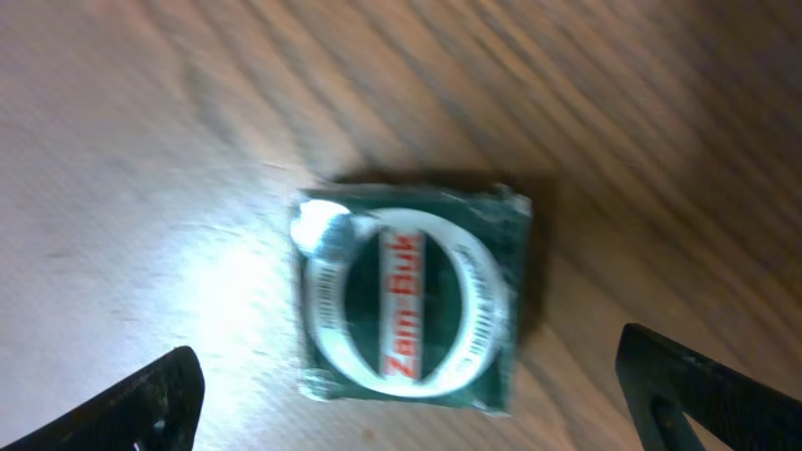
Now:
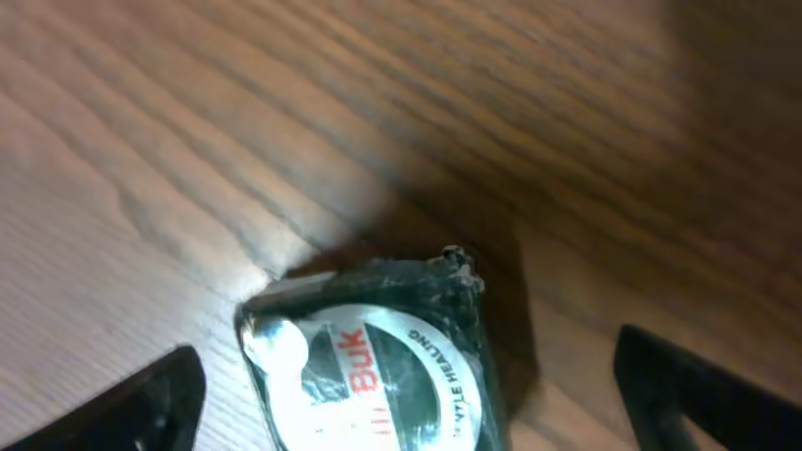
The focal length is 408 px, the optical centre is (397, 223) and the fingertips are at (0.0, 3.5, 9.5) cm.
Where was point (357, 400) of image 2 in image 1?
[391, 300]
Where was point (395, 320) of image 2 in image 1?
[449, 232]
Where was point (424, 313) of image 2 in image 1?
[477, 232]
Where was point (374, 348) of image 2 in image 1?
[421, 255]
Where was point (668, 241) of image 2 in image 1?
[682, 223]
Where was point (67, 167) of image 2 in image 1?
[134, 27]
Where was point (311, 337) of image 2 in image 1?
[365, 234]
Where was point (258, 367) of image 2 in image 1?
[303, 252]
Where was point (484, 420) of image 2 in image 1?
[506, 340]
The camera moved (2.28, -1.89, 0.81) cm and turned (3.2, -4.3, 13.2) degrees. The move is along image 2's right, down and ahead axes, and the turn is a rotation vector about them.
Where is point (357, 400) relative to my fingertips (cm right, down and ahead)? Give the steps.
In image 1: (391, 300)
Lens distortion: small
Without the rotation = (391, 300) rotated by (-3.2, 4.3, -13.2) degrees = (442, 320)
Shift in x = 442 - 357 = 85 px
Pixels from centre = 442 - 397 = 45 px
Depth = (focal length * move right - pixels from centre * move ahead) / shift = (408 * 2.28 - 45 * 0.81) / 85 = (930.24 - 36.45) / 85 = 893.79 / 85 = 10.5 cm
Right of the camera = (x - centre x) * depth / focal length = (357 - 397) * 10.5 / 408 = -1.0 cm
Down from the camera = (y - centre y) * depth / focal length = (400 - 223) * 10.5 / 408 = 4.6 cm
From the fingertips = (right, down, depth) - fingertips = (-1.0, 4.6, 10.5) - (0.0, 3.5, 9.5) = (-1.0, 1.1, 1.0) cm
Between the fingers? maybe
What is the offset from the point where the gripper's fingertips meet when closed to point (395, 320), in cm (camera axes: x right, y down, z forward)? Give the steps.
In image 1: (449, 232)
Lens distortion: small
Without the rotation = (449, 232) rotated by (-3.2, 4.3, -13.2) degrees = (484, 239)
Shift in x = 484 - 395 = 89 px
Pixels from centre = 484 - 397 = 87 px
Depth = (focal length * move right - pixels from centre * move ahead) / shift = (408 * 2.28 - 87 * 0.81) / 89 = (930.24 - 70.47) / 89 = 859.77 / 89 = 9.7 cm
Right of the camera = (x - centre x) * depth / focal length = (395 - 397) * 9.7 / 408 = 0.0 cm
Down from the camera = (y - centre y) * depth / focal length = (320 - 223) * 9.7 / 408 = 2.3 cm
From the fingertips = (right, down, depth) - fingertips = (0.0, 2.3, 9.7) - (0.0, 3.5, 9.5) = (0.0, -1.2, 0.2) cm
Between the fingers? maybe
